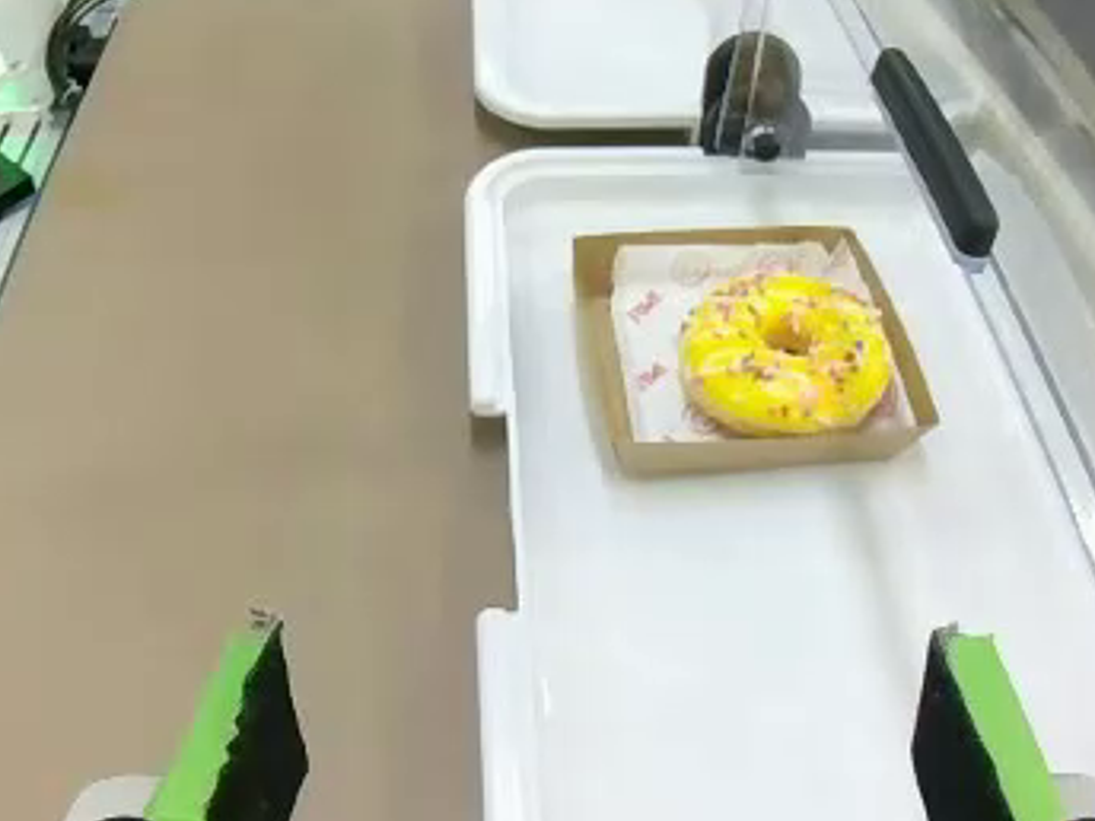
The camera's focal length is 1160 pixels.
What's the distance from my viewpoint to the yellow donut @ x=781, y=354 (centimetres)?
48.7 cm
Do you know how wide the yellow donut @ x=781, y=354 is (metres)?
0.091 m
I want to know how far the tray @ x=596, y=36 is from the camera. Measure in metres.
0.725 m
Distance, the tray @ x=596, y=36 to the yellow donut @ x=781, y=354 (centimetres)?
32.0 cm
